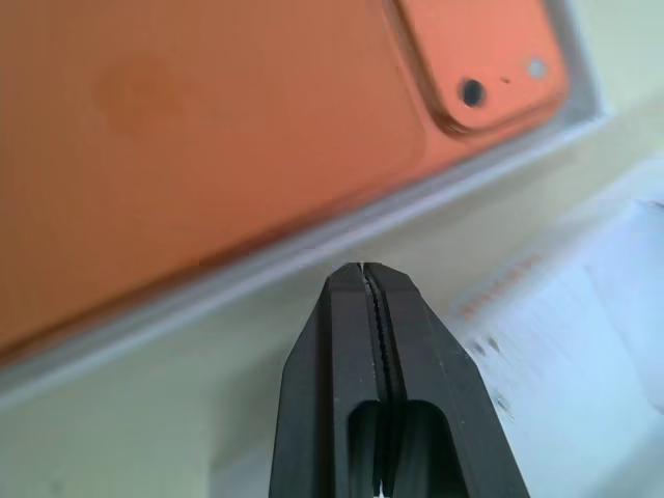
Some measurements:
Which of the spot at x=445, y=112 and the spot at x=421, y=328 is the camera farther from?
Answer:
The spot at x=445, y=112
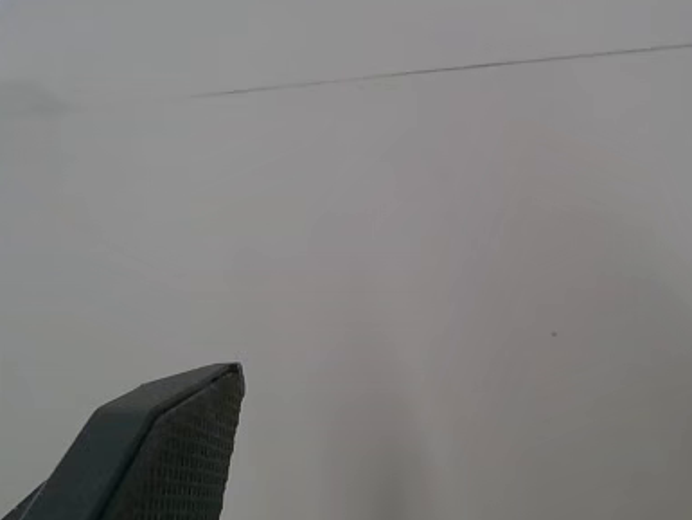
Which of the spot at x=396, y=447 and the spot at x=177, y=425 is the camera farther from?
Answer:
The spot at x=396, y=447
